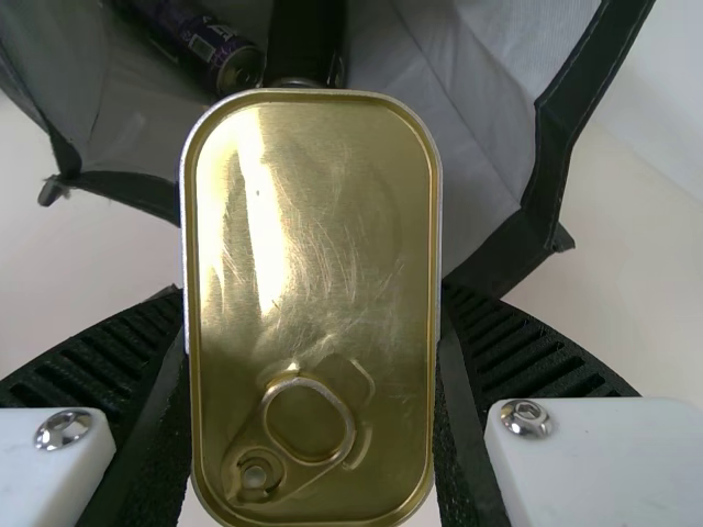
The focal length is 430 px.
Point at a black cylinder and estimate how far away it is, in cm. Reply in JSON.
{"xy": [305, 45], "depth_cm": 33.6}
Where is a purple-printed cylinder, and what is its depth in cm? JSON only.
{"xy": [199, 42], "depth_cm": 33.8}
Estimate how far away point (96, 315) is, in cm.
30.8
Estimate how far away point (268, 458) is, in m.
0.090
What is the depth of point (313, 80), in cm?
33.2
